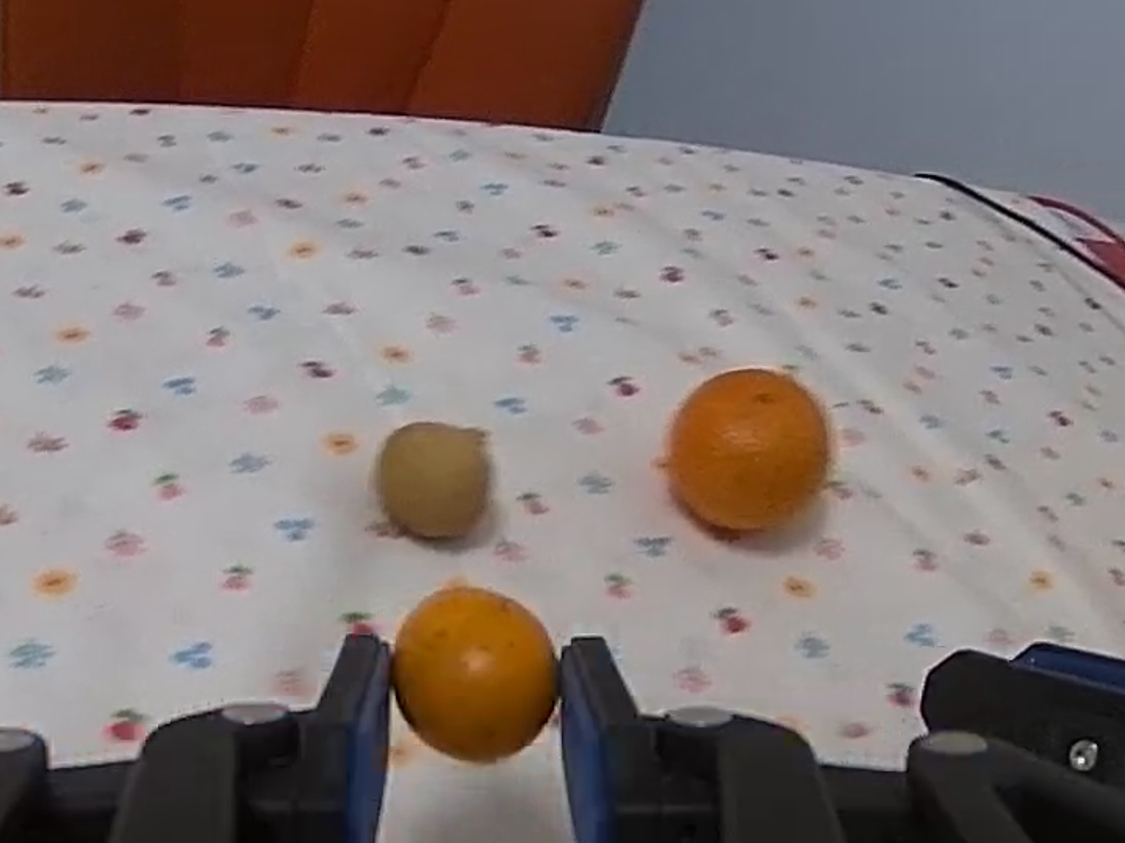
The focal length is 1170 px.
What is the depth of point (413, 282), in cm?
35.2
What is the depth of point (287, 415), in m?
0.29
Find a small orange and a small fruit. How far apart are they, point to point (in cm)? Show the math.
Small orange: pixel (751, 449), depth ≈ 28.2 cm
Small fruit: pixel (431, 469), depth ≈ 26.4 cm
Gap across the image ≈ 7.8 cm
Depth gap = 28.2 − 26.4 = 1.8 cm
Distance = √(gap across the image² + depth gap²) = √(7.8² + 1.8²) = 8.0 cm
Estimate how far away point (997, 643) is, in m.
0.28
